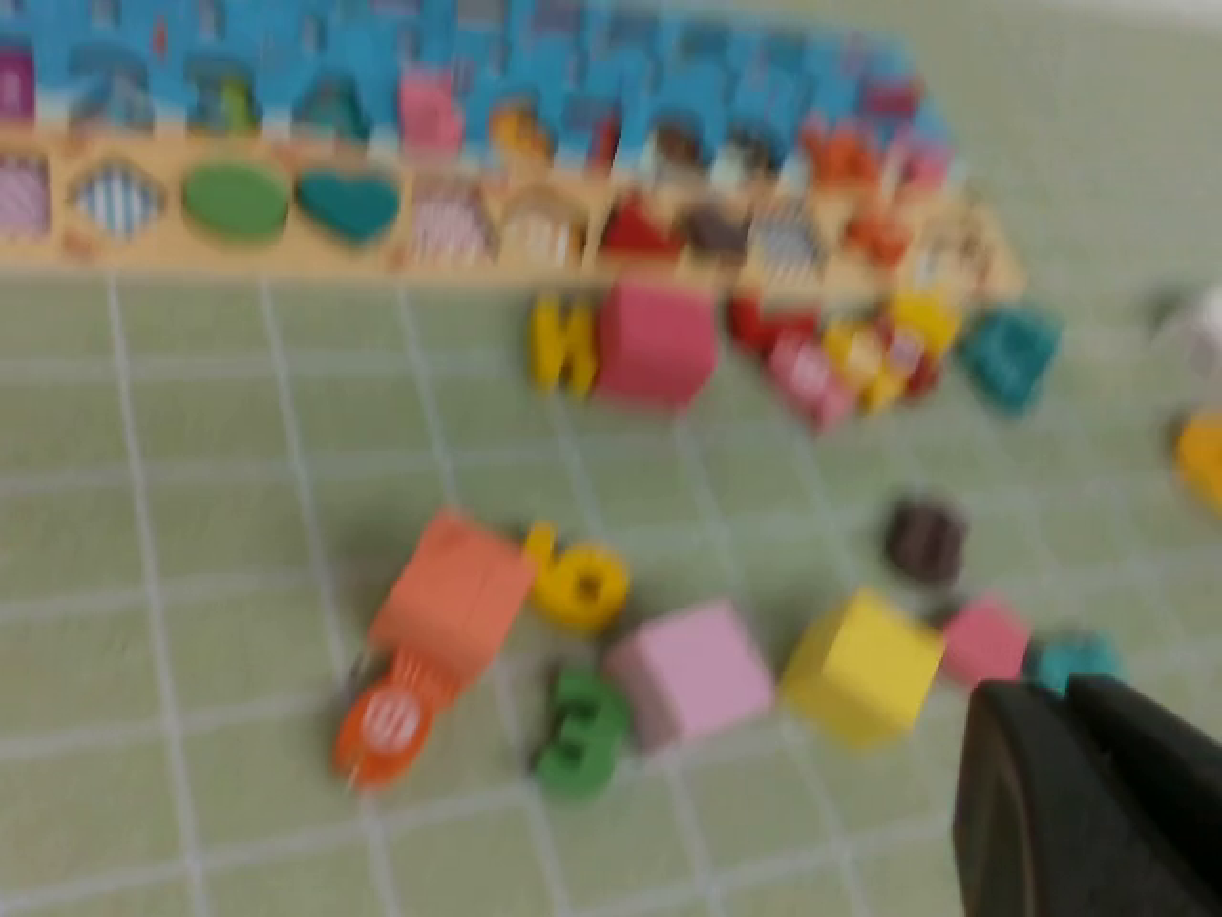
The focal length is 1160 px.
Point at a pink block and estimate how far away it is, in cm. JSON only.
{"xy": [694, 677], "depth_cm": 34.5}
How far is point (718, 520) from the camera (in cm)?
42.1
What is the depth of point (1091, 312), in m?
0.573
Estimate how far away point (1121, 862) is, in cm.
8.0
